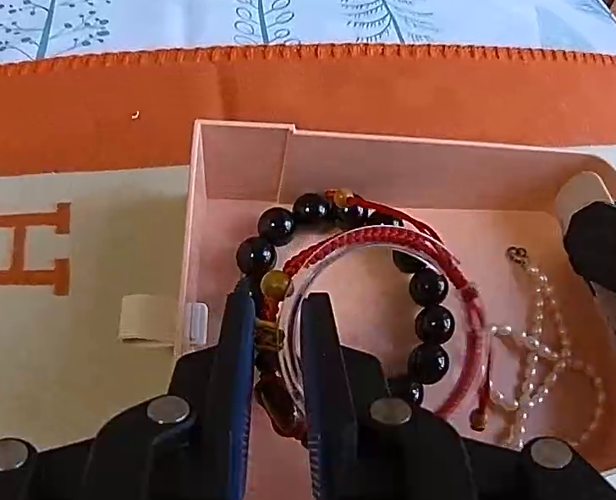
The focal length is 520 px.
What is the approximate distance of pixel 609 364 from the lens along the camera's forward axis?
19.3 centimetres

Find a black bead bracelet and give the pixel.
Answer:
[426, 308]

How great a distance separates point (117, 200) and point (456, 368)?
154 millimetres

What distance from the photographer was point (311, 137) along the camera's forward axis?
0.594 feet

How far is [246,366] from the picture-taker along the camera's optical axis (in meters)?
0.096

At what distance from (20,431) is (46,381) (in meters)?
0.022

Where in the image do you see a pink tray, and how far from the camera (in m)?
(405, 159), 0.194 m

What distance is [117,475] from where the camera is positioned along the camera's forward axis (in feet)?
0.215

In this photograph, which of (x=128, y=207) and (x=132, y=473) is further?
(x=128, y=207)

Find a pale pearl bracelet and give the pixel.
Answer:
[542, 348]

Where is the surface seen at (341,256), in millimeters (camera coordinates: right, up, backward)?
(13, -3, -207)

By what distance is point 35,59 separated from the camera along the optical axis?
24.2 cm

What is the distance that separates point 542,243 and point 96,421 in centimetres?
20.1

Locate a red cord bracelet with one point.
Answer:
(361, 239)

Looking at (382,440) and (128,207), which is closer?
(382,440)

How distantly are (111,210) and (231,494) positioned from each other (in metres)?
0.162

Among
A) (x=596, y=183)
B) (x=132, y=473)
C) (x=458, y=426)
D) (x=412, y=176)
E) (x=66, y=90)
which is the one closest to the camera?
(x=132, y=473)

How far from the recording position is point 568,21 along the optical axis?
32.4cm

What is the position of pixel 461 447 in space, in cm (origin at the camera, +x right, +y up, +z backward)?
(2.4, -3.1, -7.4)

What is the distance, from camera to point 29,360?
17.3 cm

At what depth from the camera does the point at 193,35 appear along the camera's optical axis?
0.264 m
